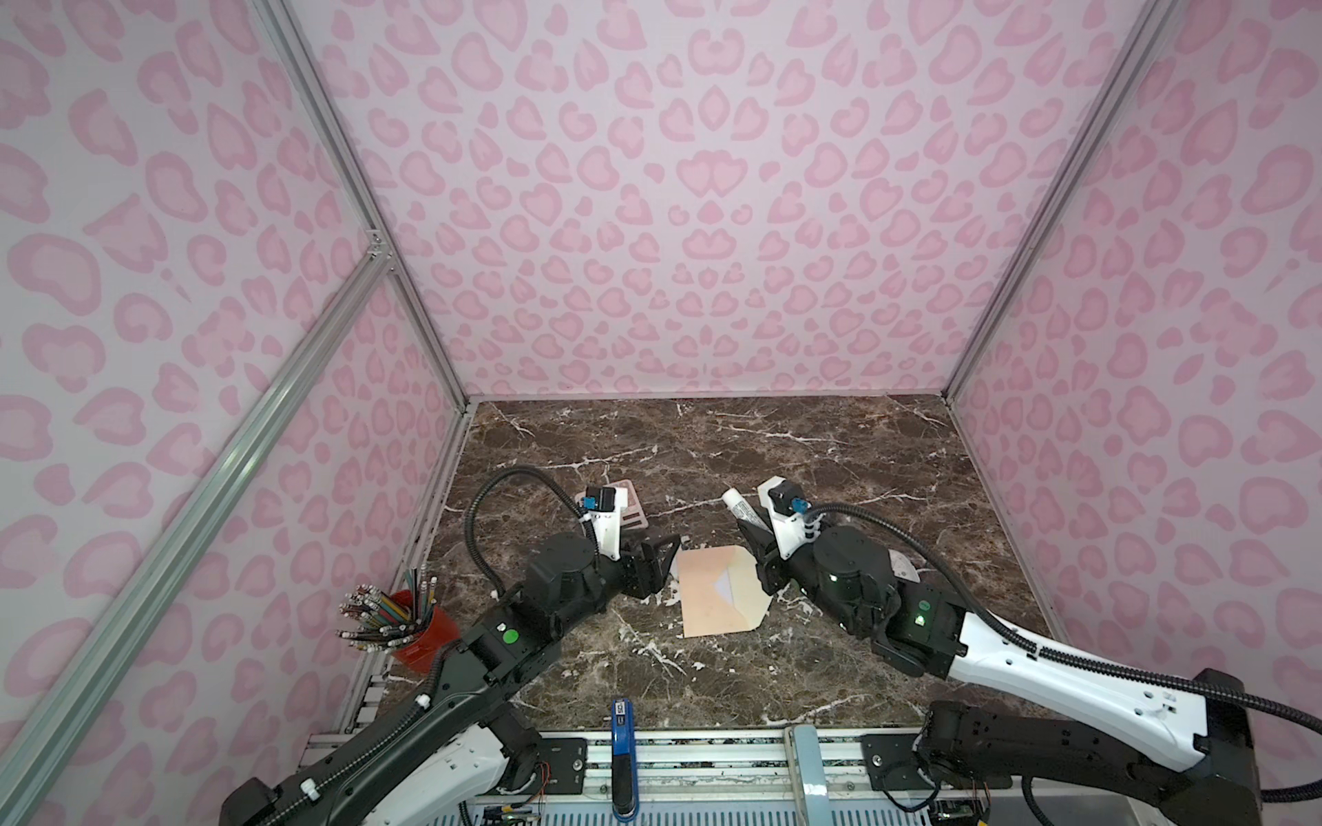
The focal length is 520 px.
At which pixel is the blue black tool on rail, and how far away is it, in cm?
(622, 716), 75.6 cm
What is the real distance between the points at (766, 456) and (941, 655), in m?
0.65
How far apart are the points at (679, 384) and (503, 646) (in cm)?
81.6
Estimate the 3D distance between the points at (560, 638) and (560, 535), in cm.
11.0
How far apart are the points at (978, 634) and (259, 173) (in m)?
1.03
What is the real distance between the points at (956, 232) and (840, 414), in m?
0.43
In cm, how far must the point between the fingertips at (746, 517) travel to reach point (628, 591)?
18.6
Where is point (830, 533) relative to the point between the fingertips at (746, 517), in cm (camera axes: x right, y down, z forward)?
6.5, -1.1, -17.5
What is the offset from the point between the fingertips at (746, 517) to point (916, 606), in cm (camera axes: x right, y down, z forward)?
15.0, 6.2, -18.4
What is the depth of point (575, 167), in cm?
88.0
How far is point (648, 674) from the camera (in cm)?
83.4
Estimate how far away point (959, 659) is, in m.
0.49
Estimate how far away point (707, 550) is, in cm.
97.8
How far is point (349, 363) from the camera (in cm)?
89.0
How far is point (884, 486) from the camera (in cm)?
106.3
